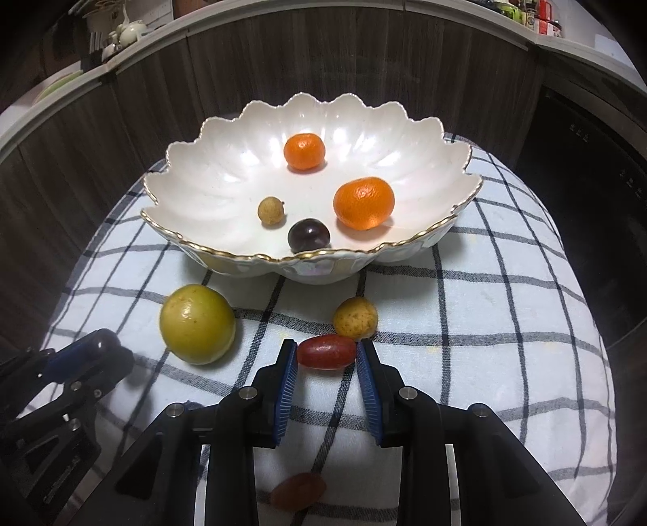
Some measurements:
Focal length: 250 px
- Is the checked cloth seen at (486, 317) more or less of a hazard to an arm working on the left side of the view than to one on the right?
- less
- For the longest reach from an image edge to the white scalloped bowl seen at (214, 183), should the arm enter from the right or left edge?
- right
